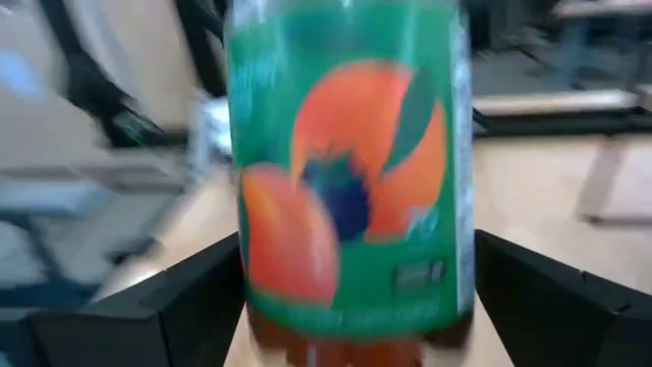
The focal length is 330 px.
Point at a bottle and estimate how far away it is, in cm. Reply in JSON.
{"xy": [349, 74], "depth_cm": 6.6}
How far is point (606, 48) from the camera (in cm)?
281.0
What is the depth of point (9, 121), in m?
2.111
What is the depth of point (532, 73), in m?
2.935
